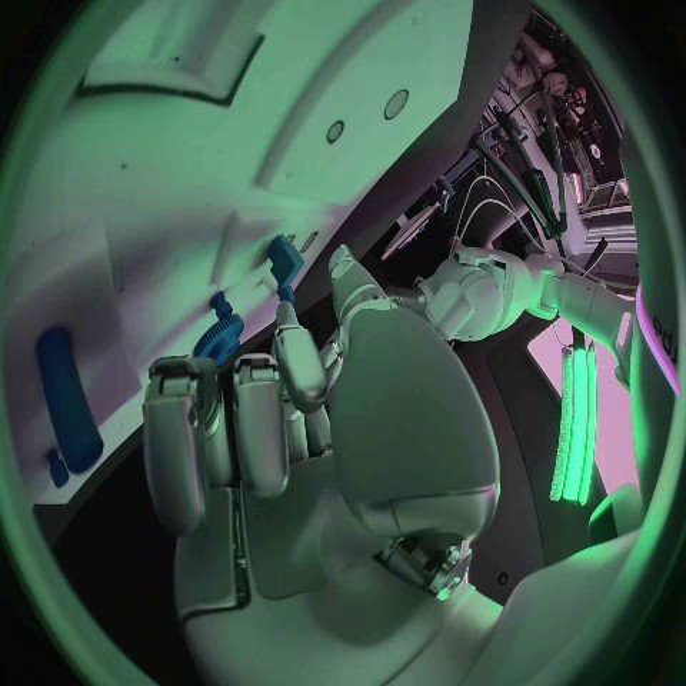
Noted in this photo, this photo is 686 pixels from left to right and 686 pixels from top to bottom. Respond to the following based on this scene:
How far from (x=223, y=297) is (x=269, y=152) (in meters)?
0.100

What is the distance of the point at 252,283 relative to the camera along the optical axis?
0.177 metres

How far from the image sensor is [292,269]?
5.20 inches

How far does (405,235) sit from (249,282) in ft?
5.160

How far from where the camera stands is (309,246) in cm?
19.8

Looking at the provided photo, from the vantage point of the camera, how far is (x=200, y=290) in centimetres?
11.5

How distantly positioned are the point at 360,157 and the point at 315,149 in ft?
0.185

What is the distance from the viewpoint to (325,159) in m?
0.097

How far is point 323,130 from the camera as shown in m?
0.076

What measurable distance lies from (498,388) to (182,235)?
8.851 ft

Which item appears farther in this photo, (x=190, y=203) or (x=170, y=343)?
(x=170, y=343)

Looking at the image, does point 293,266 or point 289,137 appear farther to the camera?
point 293,266

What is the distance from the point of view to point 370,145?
0.377 ft

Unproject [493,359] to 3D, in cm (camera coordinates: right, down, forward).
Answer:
(208.4, 17.6, 207.9)

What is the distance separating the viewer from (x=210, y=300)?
0.135 meters

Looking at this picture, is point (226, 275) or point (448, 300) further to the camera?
point (448, 300)

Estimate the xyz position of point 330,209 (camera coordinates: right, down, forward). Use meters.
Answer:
(-0.007, -0.106, 0.174)
